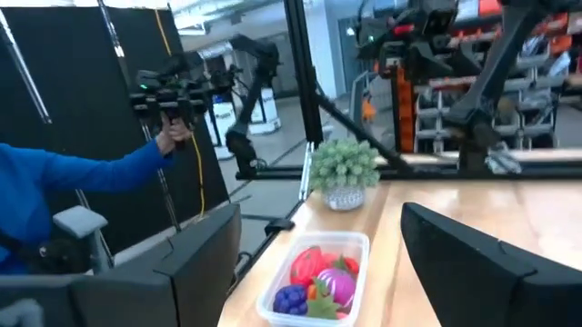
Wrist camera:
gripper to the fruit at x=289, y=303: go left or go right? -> left
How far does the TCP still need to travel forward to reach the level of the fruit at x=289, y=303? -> 17.1 cm
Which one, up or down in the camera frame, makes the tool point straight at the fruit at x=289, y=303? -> down
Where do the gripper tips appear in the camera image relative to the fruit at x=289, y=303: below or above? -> above
